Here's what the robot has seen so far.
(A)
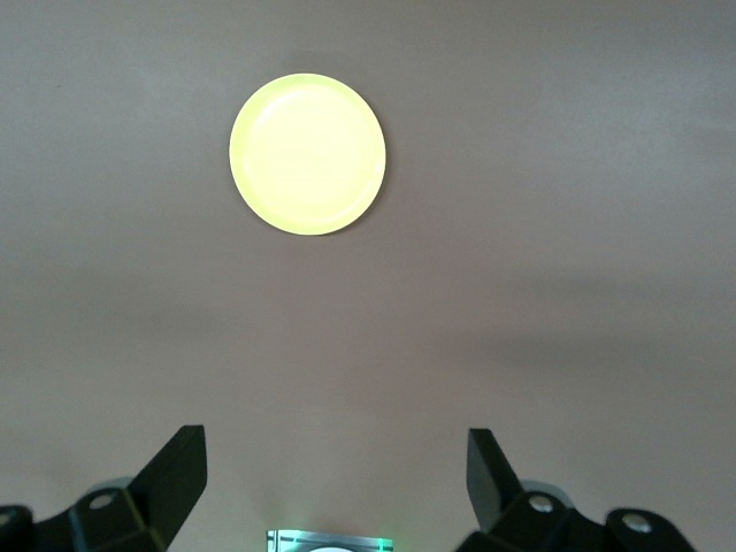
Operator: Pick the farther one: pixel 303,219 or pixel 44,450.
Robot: pixel 44,450
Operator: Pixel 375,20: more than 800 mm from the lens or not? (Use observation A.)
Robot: no
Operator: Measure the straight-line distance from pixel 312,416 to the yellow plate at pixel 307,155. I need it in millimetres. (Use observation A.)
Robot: 357 mm
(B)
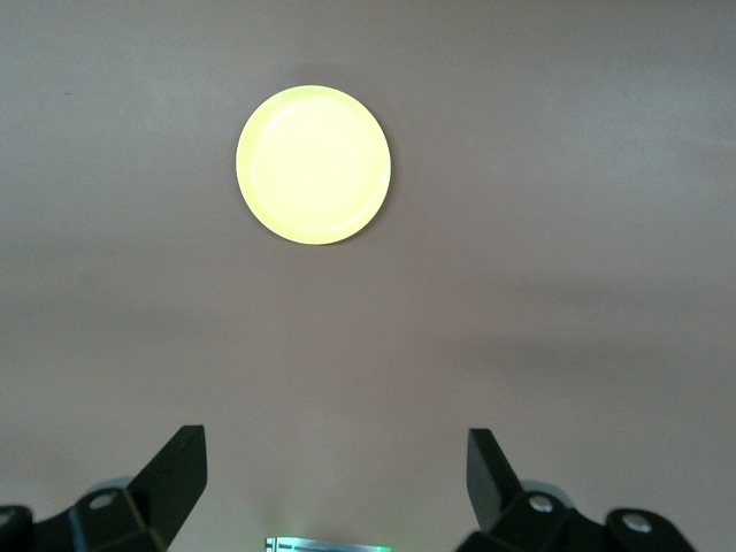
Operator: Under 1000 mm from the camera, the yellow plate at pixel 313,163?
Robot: yes
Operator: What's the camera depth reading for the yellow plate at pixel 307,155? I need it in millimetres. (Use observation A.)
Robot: 539 mm
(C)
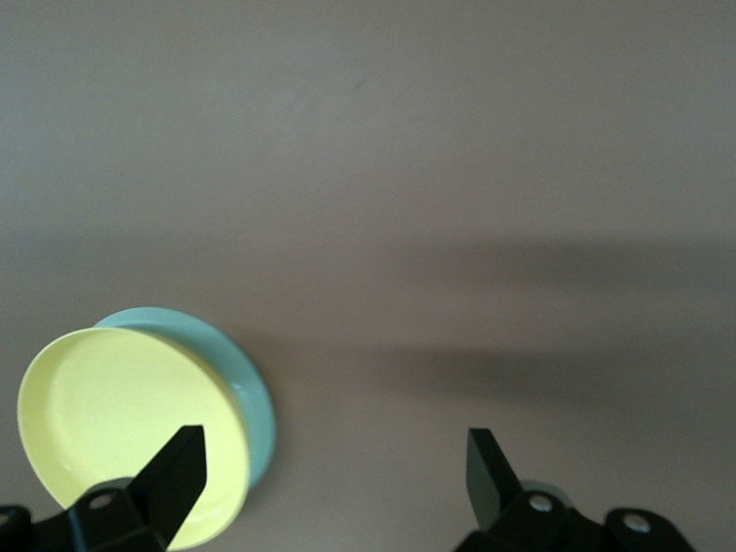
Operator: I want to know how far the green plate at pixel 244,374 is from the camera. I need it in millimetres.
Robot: 326 mm
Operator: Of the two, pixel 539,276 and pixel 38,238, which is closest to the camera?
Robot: pixel 539,276
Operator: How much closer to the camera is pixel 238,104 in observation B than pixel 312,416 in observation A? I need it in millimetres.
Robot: 95 mm
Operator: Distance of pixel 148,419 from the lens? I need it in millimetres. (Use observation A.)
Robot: 641 mm
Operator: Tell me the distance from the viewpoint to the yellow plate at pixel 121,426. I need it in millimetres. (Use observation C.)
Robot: 342 mm
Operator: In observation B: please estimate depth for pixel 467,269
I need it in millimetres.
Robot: 574 mm
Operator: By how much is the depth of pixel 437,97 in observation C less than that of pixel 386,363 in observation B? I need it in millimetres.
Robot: 335 mm
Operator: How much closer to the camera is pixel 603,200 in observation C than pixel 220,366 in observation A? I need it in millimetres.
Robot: 345 mm
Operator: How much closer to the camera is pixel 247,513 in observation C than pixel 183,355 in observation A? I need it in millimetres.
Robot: 247 mm
